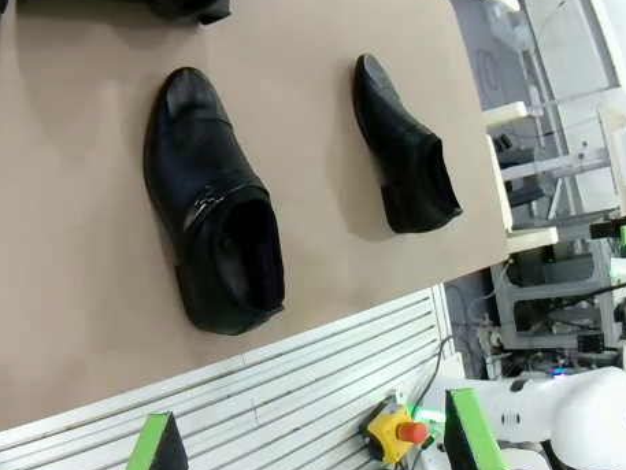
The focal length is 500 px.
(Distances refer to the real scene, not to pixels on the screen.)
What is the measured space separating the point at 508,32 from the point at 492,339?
97.29 inches

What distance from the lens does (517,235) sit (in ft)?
4.536

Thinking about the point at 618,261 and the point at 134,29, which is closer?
the point at 134,29

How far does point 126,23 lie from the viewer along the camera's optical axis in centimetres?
47.5

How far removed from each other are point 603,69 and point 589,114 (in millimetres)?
378

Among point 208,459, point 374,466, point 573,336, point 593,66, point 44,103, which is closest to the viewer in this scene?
point 44,103

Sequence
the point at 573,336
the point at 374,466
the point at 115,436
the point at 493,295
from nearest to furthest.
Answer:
the point at 115,436 → the point at 374,466 → the point at 573,336 → the point at 493,295

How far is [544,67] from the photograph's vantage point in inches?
142.58

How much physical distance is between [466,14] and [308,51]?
3.013 m

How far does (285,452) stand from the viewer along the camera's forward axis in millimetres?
699

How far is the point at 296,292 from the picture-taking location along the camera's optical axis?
0.582 metres

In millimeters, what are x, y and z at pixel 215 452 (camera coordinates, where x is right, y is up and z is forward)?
(-132, -293, 621)

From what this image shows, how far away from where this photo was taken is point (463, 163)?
908mm

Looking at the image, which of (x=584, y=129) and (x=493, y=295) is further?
(x=584, y=129)

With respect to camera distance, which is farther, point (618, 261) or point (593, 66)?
point (593, 66)

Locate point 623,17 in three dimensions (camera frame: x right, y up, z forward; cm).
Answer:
(233.2, 168.8, 299.8)

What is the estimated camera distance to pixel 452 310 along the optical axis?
250.8 cm

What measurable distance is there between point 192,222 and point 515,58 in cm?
396.6

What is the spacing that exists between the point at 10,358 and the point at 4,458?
0.613 ft

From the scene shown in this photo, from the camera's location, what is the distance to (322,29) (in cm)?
68.6

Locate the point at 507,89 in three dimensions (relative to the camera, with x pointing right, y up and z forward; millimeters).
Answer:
(1429, 1088, 3394)

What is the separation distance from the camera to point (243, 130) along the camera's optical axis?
56.3cm

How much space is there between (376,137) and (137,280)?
0.397 metres
